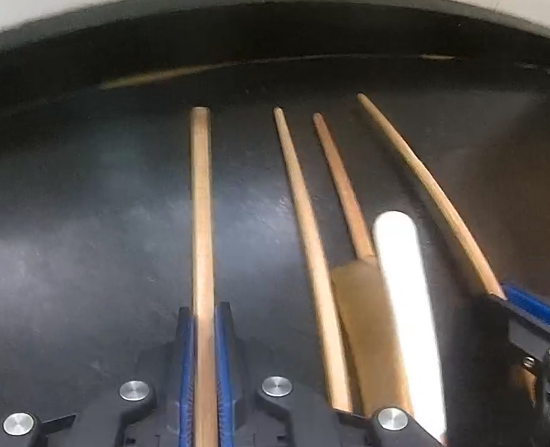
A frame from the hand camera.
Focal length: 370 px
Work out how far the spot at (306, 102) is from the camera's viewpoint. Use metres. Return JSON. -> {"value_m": 0.185}
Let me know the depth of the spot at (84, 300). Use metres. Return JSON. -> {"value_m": 0.118}
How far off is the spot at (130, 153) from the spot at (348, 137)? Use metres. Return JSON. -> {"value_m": 0.104}
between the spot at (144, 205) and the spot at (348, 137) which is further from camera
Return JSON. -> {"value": "spot at (348, 137)"}
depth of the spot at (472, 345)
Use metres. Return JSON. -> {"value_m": 0.138}
